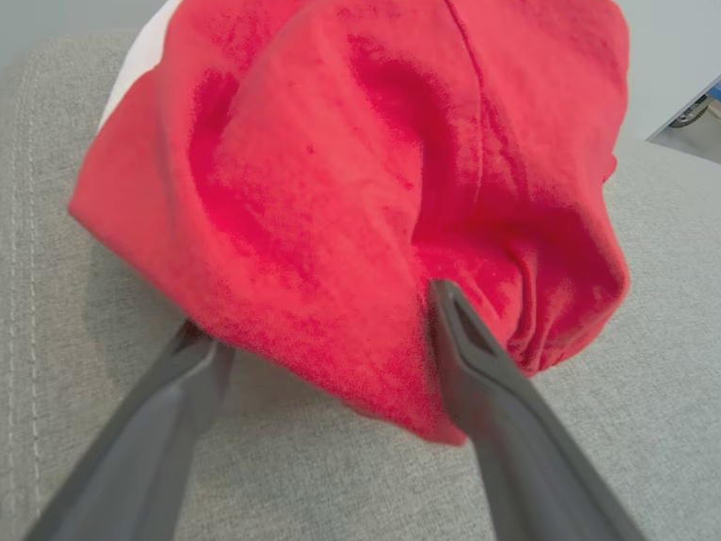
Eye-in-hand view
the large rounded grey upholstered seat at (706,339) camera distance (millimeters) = 315
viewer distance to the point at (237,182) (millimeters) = 92
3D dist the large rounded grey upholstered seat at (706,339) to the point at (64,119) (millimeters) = 398
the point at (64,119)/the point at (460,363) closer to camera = point at (460,363)
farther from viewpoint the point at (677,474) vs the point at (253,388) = point at (677,474)
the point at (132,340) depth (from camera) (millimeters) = 156
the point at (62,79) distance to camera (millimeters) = 228
